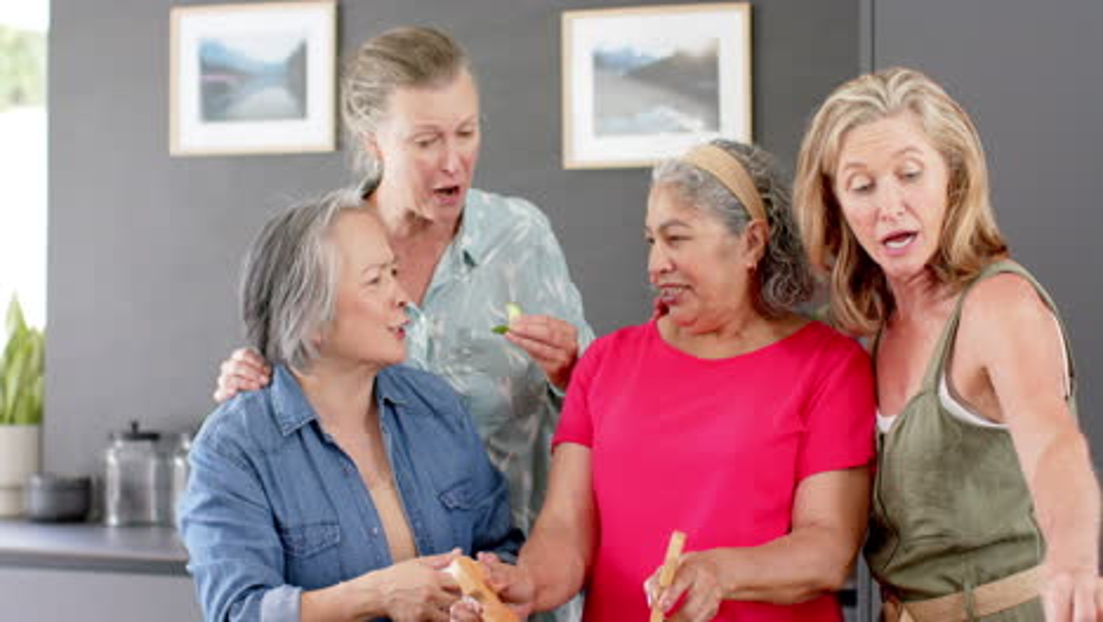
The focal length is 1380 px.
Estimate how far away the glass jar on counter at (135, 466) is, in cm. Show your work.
Edges: (135, 419), (135, 525)
True size ≈ 31.5 cm
Size in the image = 525 - 419 = 106 px
Depth = focal length * true size / size in the image = 1380 * 31.5 / 106 = 410.1 cm
